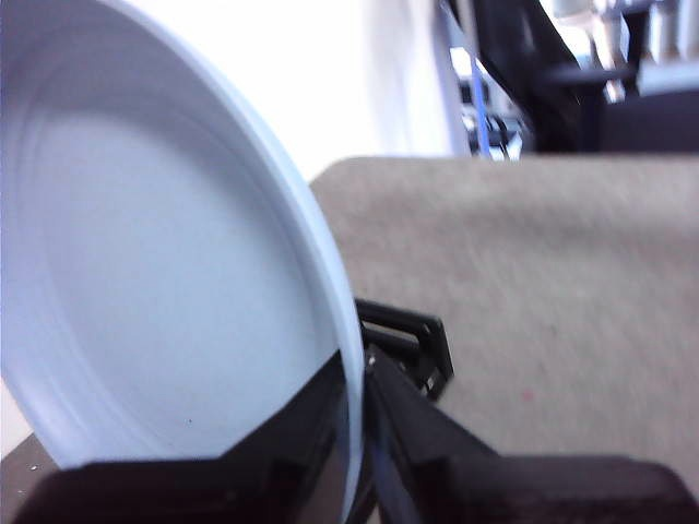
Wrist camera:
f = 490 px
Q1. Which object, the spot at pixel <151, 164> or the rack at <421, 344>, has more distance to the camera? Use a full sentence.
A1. As for the spot at pixel <151, 164> and the rack at <421, 344>, the farther away is the rack at <421, 344>.

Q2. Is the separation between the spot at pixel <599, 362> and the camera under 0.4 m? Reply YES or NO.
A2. NO

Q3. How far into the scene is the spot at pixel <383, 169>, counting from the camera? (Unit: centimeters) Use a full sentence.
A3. The spot at pixel <383, 169> lies at roughly 94 cm from the camera.

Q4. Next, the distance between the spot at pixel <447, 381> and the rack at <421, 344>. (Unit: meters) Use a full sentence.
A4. Between the spot at pixel <447, 381> and the rack at <421, 344>, the distance is 0.05 m.

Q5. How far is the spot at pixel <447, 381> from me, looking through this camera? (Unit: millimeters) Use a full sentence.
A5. The z-distance from the camera to the spot at pixel <447, 381> is 512 mm.

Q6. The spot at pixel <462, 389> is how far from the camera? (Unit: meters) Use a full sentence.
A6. Looking through the camera, the spot at pixel <462, 389> is about 0.50 m away.

